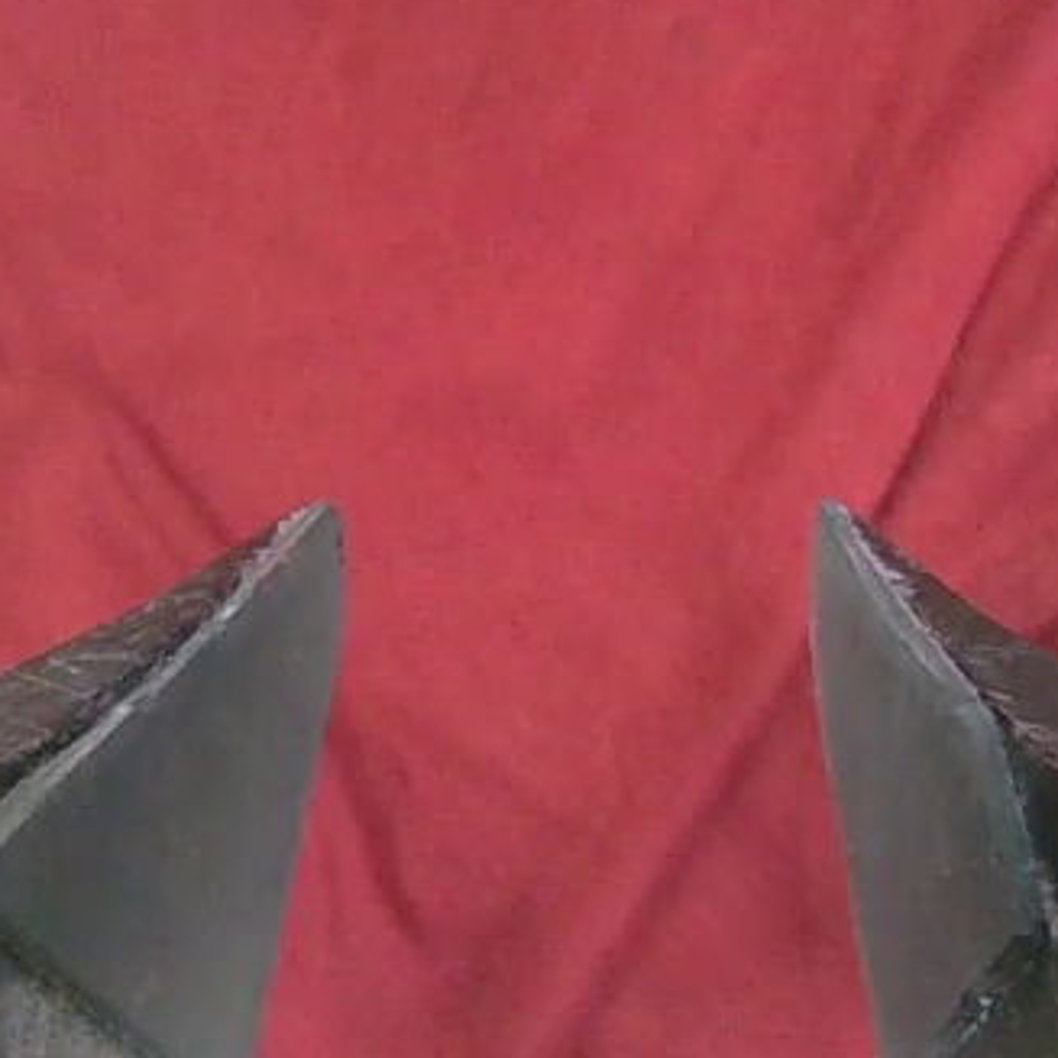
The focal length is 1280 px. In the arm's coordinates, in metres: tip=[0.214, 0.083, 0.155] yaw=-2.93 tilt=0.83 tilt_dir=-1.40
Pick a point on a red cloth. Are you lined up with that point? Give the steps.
Red cloth: pixel (577, 98)
Going straight down, the gripper lands at: (566, 437)
Error right in the picture ≈ 0.002 m
Error up in the picture ≈ 0.078 m
Picture right, in the arm's axes = (cos(yaw), sin(yaw)) = (cos(-2.93), sin(-2.93)) = (-0.978, -0.210)
Picture up, in the arm's axes = (-sin(yaw), cos(yaw)) = (0.210, -0.978)
Move = error right × picture right + error up × picture up = 0.002 × (-0.978, -0.210) + 0.078 × (0.210, -0.978) = (0.014, -0.077) m
Goal = tip + move = (0.214, 0.083) + (0.014, -0.077) = (0.228, 0.006) m
Distance to move = √(0.014² + (-0.077)²) = 0.078 m
Lined up (within 0.02 m)? 0.078 ≥ 0.02, so no
